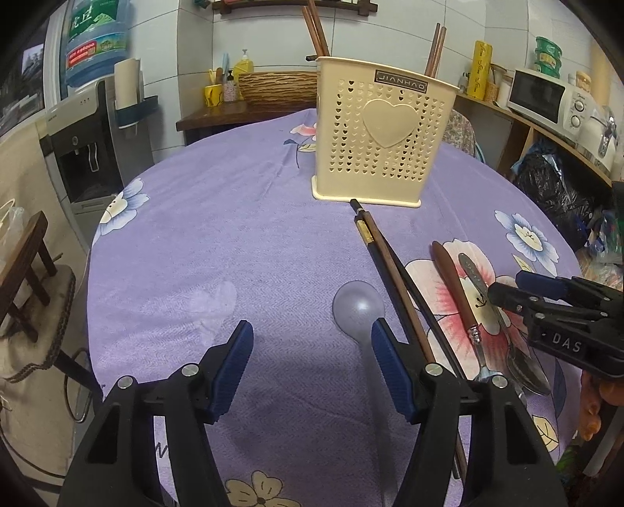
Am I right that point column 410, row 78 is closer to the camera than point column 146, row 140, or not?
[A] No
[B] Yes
[B] Yes

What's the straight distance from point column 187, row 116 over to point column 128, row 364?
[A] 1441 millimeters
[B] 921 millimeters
[B] 921 millimeters

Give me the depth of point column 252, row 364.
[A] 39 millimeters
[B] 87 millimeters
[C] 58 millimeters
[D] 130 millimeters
[D] 130 millimeters

